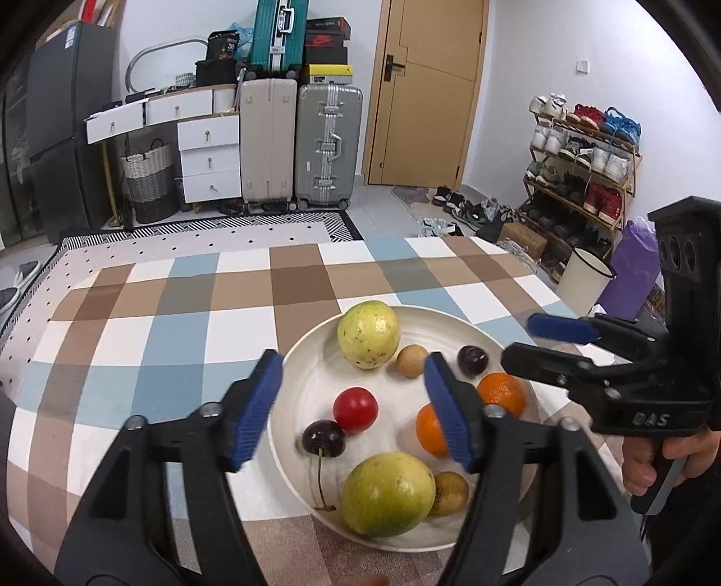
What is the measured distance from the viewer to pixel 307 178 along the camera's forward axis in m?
1.581

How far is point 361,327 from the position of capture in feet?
0.743

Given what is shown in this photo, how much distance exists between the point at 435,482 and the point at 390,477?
5.1cm

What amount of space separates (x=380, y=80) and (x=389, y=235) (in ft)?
4.329

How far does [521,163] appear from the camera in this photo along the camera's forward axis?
1.768 metres

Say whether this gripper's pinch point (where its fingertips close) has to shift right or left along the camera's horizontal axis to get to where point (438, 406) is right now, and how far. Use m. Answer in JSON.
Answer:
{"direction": "right", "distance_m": 0.032}

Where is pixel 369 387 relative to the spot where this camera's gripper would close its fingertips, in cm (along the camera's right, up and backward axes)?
(1.5, -5.9, -10.5)

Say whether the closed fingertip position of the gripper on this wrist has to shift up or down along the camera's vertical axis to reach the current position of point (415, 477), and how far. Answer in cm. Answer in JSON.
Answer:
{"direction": "down", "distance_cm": 7.7}

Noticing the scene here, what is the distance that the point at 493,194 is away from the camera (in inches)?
84.82

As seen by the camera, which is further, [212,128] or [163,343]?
[212,128]

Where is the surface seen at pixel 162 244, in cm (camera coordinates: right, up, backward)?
(-109.8, 21.8, -131.7)

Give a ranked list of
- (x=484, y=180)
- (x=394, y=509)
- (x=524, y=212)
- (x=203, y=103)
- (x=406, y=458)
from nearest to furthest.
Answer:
(x=394, y=509), (x=406, y=458), (x=203, y=103), (x=524, y=212), (x=484, y=180)

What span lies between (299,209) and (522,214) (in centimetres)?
153.8

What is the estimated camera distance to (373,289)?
0.355 m

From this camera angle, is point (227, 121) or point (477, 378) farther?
point (227, 121)

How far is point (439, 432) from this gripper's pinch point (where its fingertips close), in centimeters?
10.3

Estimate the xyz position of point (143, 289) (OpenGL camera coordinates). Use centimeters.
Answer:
(-28.5, -0.9, -29.9)

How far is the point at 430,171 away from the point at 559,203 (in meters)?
1.229

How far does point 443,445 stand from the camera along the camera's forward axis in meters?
0.169

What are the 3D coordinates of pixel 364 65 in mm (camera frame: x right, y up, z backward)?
(91, 1661, -1642)

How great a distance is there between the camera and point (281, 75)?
1266mm

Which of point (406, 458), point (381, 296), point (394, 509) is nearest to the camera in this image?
point (394, 509)

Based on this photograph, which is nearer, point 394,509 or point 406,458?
point 394,509

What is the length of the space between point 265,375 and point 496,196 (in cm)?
252.6

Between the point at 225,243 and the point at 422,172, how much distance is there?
1.824 m

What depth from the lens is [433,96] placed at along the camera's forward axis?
74.42 inches

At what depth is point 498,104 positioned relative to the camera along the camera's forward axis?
6.003ft
